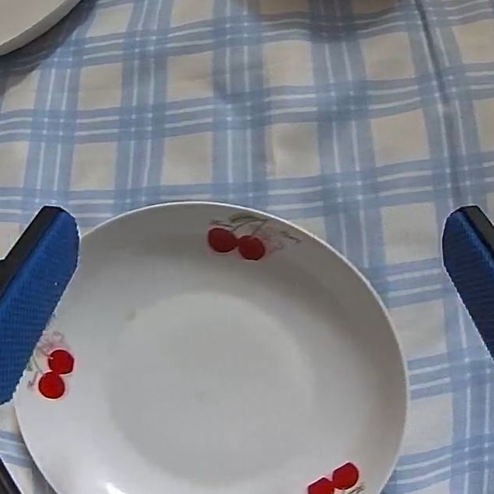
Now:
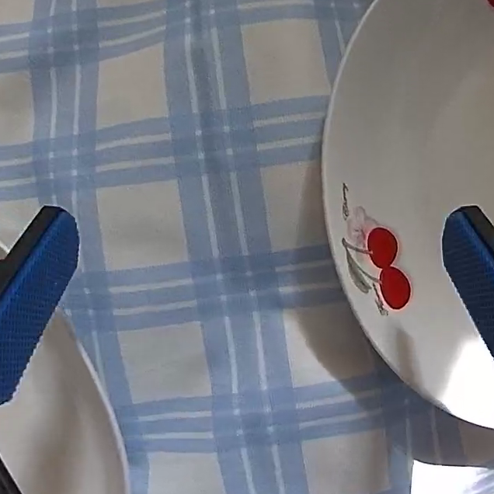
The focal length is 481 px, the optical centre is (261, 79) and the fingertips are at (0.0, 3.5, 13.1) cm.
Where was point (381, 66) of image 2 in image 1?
out of view
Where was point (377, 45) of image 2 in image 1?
out of view
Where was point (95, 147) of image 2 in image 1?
[377, 179]
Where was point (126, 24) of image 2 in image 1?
[389, 94]
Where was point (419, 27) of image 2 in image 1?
out of view
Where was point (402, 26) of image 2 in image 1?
out of view
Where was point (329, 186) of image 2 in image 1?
out of view
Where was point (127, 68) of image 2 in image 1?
[396, 125]
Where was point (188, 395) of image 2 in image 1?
[429, 355]
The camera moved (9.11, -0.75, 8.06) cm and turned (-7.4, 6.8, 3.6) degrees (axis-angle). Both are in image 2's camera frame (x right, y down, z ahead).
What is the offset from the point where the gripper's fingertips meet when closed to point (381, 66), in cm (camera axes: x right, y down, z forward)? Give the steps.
In image 1: out of view, so can't triangulate
Estimated depth ≈ 16.0 cm
Right of the camera = (x - centre x) * depth / focal length = (381 - 261) * 16.0 / 481 = 4.0 cm
Down from the camera = (y - centre y) * depth / focal length = (66 - 79) * 16.0 / 481 = -0.4 cm
From the fingertips = (right, down, depth) - fingertips = (4.0, -0.4, 16.0) - (0.0, 3.5, 13.1) = (4.0, -3.9, 2.9) cm
Would the fingertips close on that exact spot? no
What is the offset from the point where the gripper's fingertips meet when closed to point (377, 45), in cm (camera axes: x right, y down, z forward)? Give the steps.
In image 1: out of view, so can't triangulate
Estimated depth ≈ 15.8 cm
Right of the camera = (x - centre x) * depth / focal length = (377 - 261) * 15.8 / 481 = 3.8 cm
Down from the camera = (y - centre y) * depth / focal length = (45 - 79) * 15.8 / 481 = -1.1 cm
From the fingertips = (right, down, depth) - fingertips = (3.8, -1.1, 15.8) - (0.0, 3.5, 13.1) = (3.8, -4.6, 2.7) cm
Would the fingertips close on that exact spot? no
